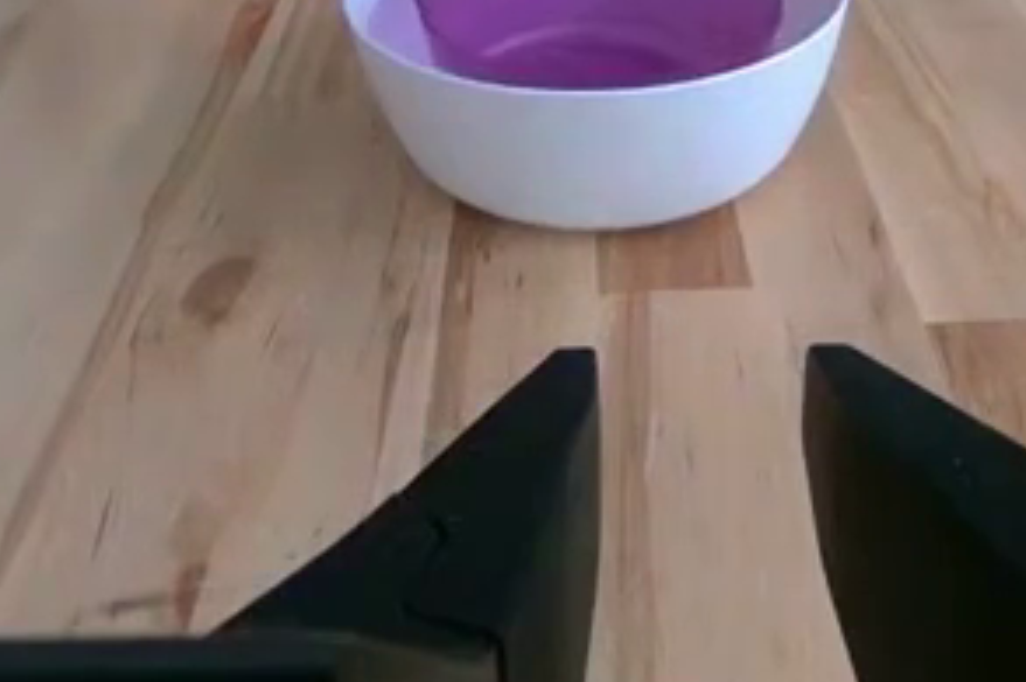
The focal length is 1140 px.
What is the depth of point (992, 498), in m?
0.073
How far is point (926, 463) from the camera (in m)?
0.078
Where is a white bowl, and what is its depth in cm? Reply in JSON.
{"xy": [569, 159], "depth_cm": 32.4}
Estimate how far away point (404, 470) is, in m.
0.276
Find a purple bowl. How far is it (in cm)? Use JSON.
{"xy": [607, 1], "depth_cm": 42.9}
